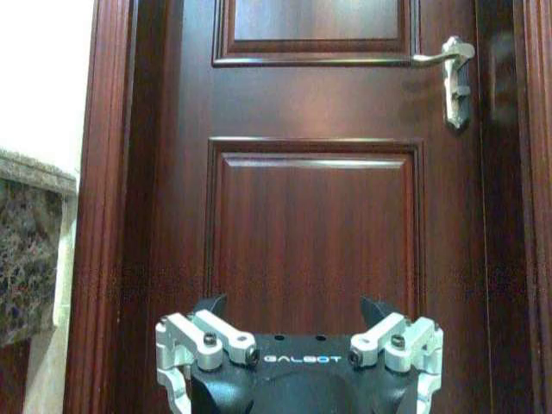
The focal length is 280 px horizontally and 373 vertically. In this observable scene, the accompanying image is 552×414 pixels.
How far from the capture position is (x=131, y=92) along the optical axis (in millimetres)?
531

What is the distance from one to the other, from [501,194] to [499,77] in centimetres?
17.1

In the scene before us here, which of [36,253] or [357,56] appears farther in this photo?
[357,56]

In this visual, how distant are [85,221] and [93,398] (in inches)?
8.98

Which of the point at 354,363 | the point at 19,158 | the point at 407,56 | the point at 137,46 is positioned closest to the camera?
the point at 354,363

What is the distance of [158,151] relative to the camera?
2.032 ft

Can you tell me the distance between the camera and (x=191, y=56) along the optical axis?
2.107 ft

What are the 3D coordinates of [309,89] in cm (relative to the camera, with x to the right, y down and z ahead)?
(6.5, -20.0, 62.2)

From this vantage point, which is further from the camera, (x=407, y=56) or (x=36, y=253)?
(x=407, y=56)

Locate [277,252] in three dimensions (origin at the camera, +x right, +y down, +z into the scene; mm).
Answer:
(-5, 67, 597)

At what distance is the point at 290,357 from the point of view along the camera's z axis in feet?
0.41

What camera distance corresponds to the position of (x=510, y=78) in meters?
0.51

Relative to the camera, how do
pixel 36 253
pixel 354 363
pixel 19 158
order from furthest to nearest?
pixel 36 253 > pixel 19 158 > pixel 354 363

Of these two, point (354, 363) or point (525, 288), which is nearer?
point (354, 363)

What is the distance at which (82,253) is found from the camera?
0.50 m

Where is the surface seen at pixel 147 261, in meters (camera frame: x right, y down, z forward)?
(-0.278, 0.082, 0.589)

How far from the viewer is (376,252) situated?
0.58 metres

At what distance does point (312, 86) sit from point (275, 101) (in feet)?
0.28

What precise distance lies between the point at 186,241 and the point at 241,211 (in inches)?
4.98

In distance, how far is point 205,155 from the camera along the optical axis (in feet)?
2.04

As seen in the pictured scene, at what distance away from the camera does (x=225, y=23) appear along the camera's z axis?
64.7 centimetres

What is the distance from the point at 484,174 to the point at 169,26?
2.387 ft

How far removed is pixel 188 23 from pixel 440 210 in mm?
637
